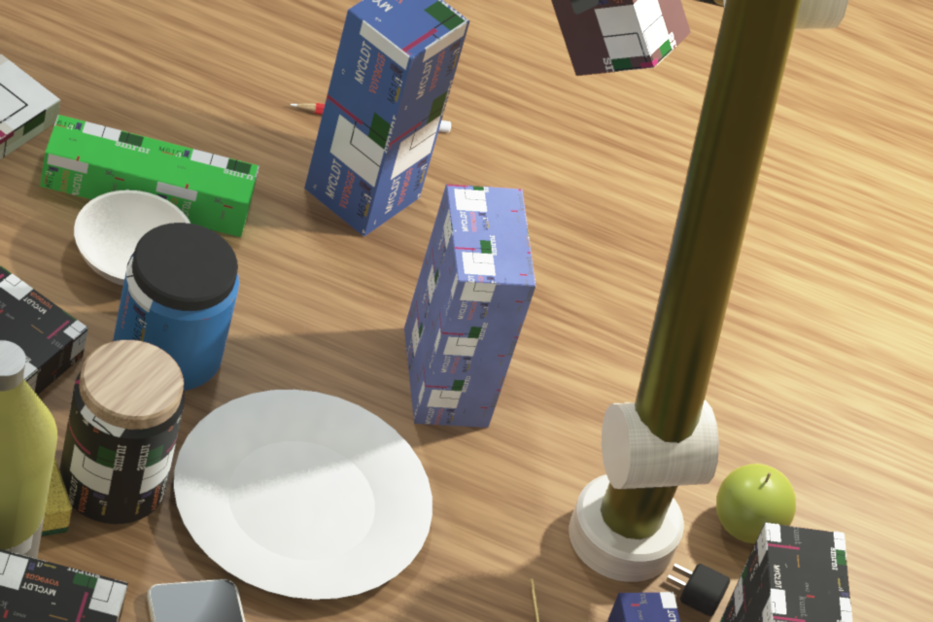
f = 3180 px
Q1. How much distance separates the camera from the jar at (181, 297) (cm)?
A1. 241 centimeters

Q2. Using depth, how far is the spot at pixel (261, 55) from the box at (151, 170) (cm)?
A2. 22 centimeters

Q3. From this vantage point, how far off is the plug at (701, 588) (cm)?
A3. 244 centimeters

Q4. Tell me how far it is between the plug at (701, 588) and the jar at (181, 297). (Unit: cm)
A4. 46 centimeters

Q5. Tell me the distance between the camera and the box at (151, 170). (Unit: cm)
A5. 258 centimeters

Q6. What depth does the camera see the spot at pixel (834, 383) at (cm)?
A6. 264 centimeters

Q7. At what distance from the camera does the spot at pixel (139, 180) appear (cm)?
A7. 258 centimeters

